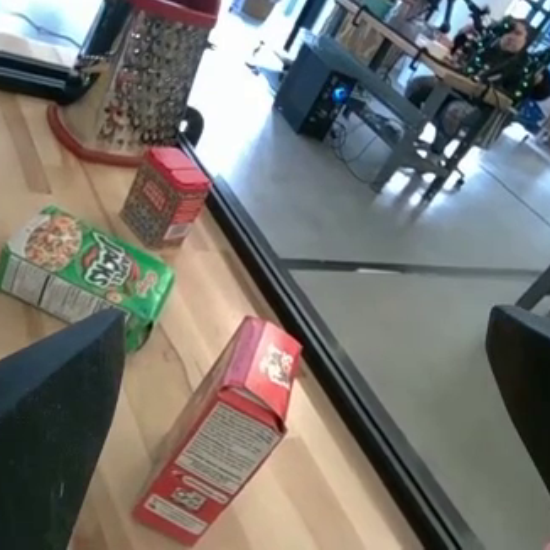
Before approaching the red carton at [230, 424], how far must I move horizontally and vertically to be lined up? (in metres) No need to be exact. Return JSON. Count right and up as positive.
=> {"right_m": -0.03, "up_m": -0.13}
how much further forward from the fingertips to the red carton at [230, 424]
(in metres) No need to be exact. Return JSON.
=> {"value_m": 0.14}
